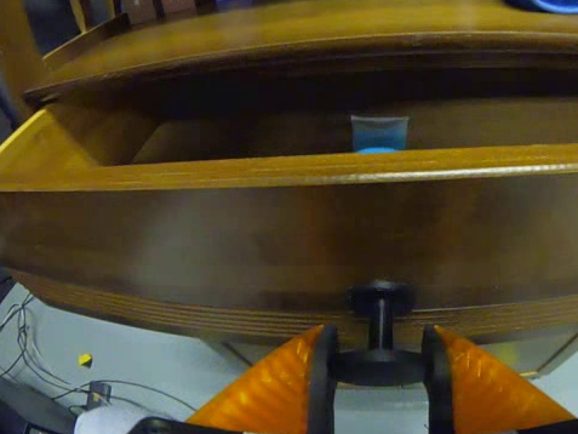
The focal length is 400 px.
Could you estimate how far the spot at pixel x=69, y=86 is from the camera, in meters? Somewhere near 0.243m.
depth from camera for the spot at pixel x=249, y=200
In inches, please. That's 4.7in.
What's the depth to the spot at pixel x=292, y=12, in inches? Roughly 9.9in.
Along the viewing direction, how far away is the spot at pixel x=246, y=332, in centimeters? The depth is 16.4cm.
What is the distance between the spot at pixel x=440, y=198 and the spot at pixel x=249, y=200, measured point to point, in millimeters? Estimated: 56mm.
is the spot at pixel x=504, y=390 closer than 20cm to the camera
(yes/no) Yes.
